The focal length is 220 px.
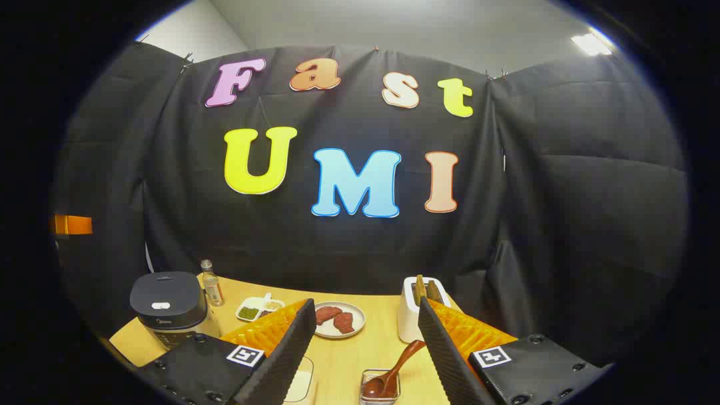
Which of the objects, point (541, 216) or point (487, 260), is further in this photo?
point (487, 260)

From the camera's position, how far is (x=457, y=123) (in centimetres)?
96.3

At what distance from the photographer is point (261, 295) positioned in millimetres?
711

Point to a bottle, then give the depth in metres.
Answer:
(210,282), 0.569 metres

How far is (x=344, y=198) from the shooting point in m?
0.886

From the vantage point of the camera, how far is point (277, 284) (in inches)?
34.50

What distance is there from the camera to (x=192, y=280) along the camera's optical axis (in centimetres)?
41.6

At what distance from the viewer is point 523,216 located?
2.632 ft

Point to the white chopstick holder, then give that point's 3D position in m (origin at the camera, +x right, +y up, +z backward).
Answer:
[409,318], at (0.128, -0.343, -0.476)

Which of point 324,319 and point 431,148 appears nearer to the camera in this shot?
point 324,319

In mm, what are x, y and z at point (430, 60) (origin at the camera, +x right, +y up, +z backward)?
(390, 936, -926)

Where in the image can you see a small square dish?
(379,390)

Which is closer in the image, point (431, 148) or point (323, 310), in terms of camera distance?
point (323, 310)

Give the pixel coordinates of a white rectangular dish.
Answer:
[301,385]

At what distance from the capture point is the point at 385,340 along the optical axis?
0.502 m

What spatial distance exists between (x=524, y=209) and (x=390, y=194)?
0.662m

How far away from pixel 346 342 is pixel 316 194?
64.2cm

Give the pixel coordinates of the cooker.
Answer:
[168, 304]

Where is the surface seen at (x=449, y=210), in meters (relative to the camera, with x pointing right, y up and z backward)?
(0.430, -0.042, -0.962)

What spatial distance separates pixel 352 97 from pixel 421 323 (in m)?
0.999

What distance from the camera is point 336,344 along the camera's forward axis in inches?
18.91

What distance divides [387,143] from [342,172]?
249mm
